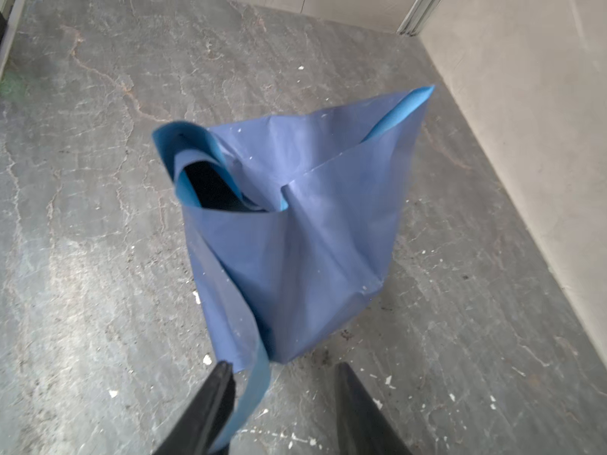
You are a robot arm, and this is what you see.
Question: Distance from camera: which is greater, pixel <400, 294> or the dark stone floor at pixel <53, 275>?
[A] the dark stone floor at pixel <53, 275>
[B] pixel <400, 294>
Answer: B

Question: depth of pixel <552, 190>
[A] 44.4 centimeters
[B] 21.6 centimeters
Answer: A

Question: what is distance of pixel <349, 356> to the camera
[A] 17.9 centimeters
[B] 26.1 centimeters
[C] 38.1 centimeters
[D] 12.2 centimeters
Answer: B

Question: Compute the depth of pixel <183, 272> in camera coordinates.
[A] 23.9 centimeters
[B] 13.8 centimeters
Answer: A

Question: How far are pixel <183, 272> and the dark stone floor at pixel <53, 275> from each other?
[A] 10.4 centimeters
[B] 4.8 centimeters
Answer: A

